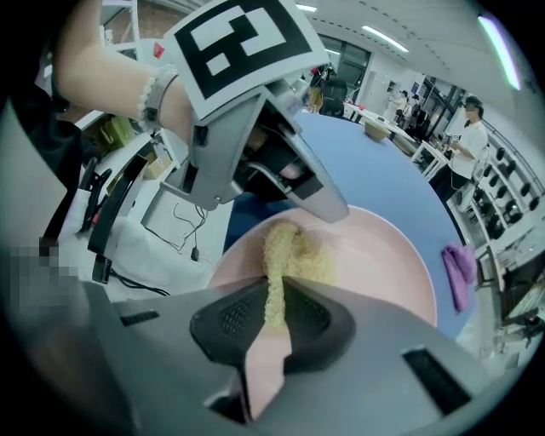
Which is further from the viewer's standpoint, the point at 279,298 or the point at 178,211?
the point at 178,211

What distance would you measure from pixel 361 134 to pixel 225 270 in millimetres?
575

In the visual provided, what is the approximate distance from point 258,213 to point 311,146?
8.45 inches

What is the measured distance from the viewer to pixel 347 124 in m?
0.423

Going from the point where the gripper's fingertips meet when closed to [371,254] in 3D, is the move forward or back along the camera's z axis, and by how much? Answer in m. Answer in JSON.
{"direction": "forward", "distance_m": 0.029}

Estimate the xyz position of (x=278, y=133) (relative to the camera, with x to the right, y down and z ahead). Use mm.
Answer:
(1, -54, 79)

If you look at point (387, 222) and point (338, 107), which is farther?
point (338, 107)

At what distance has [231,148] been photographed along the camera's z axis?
7.5 centimetres

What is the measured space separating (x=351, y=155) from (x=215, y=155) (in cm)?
31.3

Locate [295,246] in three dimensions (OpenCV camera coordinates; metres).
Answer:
(0.017, 0.032, 0.118)

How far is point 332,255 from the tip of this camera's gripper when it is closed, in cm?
7.4

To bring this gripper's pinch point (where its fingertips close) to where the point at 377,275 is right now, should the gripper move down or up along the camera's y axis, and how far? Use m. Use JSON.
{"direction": "down", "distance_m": 0.023}

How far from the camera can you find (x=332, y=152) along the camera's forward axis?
0.875 ft

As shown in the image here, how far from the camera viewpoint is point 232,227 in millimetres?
151

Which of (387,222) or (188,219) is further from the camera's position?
(188,219)

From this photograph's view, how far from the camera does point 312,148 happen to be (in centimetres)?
26.7

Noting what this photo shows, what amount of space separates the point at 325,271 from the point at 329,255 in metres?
0.018

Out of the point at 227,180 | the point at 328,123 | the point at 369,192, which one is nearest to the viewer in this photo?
the point at 227,180

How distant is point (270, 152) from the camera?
0.097 m

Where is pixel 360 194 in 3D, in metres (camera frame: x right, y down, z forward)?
(0.146, -0.032, 0.199)

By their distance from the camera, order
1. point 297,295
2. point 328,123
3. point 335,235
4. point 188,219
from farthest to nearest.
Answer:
1. point 188,219
2. point 328,123
3. point 335,235
4. point 297,295

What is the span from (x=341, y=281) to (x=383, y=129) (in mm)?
568

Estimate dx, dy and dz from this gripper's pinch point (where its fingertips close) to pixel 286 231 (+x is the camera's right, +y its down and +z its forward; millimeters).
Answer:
(16, -36, 14)

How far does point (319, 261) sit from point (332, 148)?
28.1 cm

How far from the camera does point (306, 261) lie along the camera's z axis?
0.354ft

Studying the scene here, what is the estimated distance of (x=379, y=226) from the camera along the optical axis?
131mm

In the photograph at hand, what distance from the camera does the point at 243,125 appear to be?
0.211 feet
